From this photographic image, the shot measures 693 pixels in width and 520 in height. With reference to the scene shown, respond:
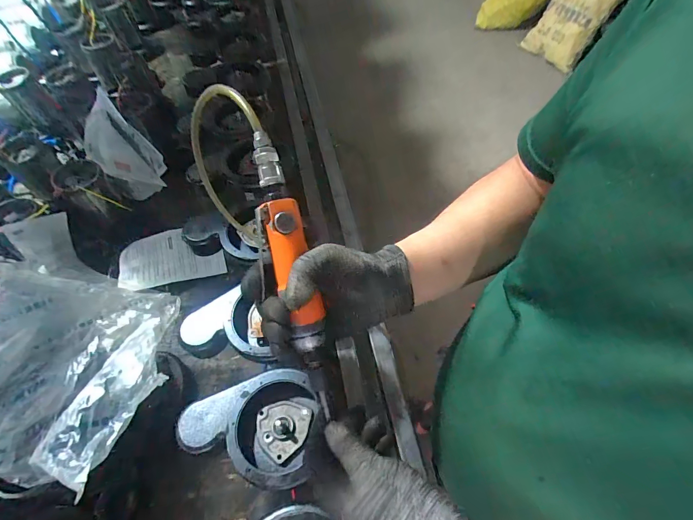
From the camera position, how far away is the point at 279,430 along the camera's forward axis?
1.467ft

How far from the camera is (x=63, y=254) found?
0.710m

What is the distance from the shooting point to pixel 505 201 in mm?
400

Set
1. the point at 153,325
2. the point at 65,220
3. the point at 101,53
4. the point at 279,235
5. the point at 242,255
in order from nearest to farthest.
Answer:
the point at 279,235, the point at 153,325, the point at 242,255, the point at 65,220, the point at 101,53

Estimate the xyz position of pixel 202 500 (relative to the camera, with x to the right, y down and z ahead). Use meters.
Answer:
(-0.224, 0.376, 0.560)

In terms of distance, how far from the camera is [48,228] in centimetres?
70.7

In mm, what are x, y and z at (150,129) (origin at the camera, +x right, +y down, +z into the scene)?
(-464, -310, 852)

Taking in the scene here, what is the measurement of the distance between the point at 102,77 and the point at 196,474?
3.665 ft

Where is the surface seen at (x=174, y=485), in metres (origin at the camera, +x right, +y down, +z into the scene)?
(-0.271, 0.358, 0.568)

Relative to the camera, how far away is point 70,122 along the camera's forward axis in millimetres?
926

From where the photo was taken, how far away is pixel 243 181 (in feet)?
2.170

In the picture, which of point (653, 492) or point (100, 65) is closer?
point (653, 492)

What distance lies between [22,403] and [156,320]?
0.175m

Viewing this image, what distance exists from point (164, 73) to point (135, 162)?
49.3 centimetres

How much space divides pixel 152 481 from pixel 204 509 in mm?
95

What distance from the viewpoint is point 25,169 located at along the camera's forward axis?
809 mm

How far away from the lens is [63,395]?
45.3cm

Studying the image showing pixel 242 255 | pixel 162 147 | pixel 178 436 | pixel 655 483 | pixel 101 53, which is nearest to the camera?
pixel 655 483

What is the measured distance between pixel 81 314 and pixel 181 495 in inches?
12.56

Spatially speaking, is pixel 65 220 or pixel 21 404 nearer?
pixel 21 404

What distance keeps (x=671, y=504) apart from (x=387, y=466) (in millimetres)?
177

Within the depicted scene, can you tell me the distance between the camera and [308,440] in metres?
0.442

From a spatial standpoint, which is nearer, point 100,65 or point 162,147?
point 162,147
